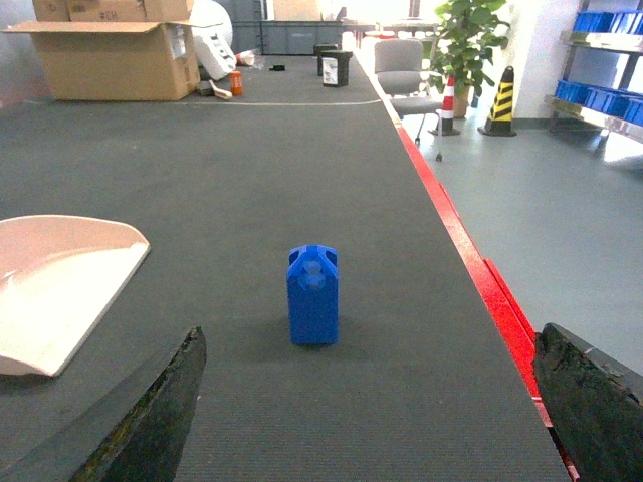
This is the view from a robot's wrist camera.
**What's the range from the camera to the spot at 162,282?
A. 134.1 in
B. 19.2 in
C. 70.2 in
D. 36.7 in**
B

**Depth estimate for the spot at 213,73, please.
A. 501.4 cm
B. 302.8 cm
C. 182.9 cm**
C

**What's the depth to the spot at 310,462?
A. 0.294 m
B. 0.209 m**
A

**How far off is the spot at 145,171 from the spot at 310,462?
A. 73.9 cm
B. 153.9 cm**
A

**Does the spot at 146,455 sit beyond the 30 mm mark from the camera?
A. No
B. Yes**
B

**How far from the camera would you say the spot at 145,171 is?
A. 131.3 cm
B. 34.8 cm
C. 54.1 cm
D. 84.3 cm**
D

